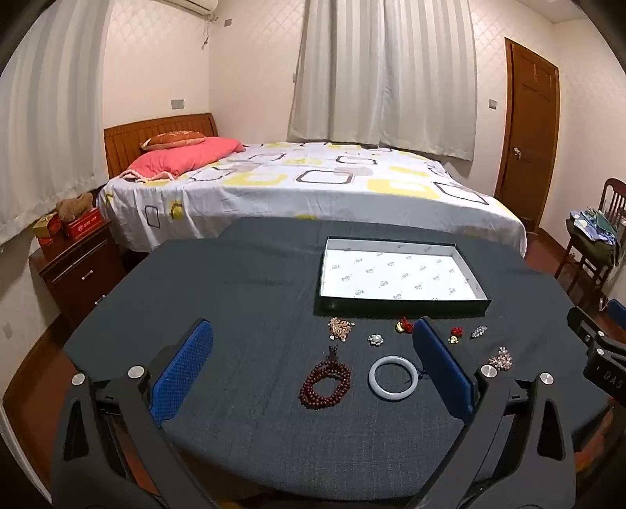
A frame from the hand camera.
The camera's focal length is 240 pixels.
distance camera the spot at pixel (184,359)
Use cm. 8.1 centimetres.
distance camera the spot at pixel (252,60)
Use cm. 168.3 centimetres.
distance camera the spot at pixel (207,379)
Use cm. 27.7 centimetres.
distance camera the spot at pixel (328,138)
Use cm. 195.5 centimetres.
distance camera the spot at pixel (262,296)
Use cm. 43.2 centimetres.
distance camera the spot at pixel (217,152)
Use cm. 143.0 centimetres.
